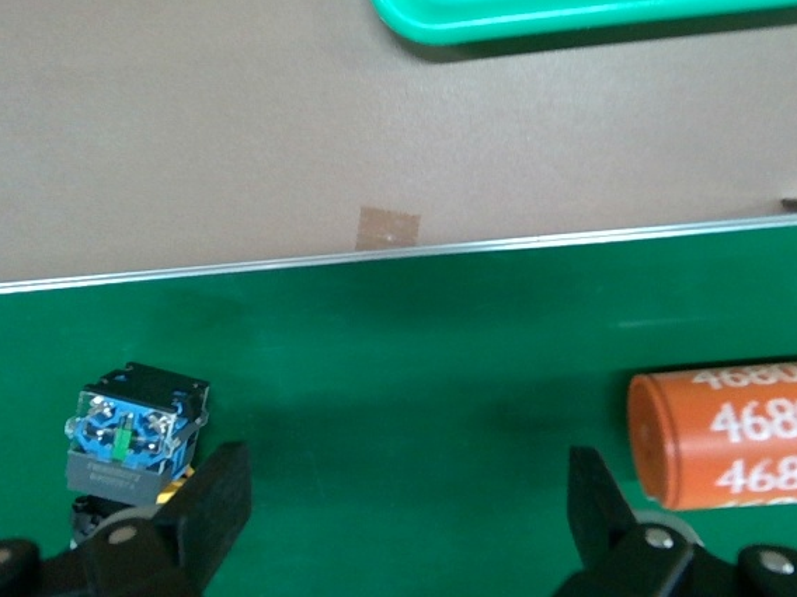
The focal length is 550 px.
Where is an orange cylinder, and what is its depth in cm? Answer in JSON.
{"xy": [775, 432], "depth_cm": 17.0}
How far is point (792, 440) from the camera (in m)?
0.169
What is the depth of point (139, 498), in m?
0.189
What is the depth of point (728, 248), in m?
0.191
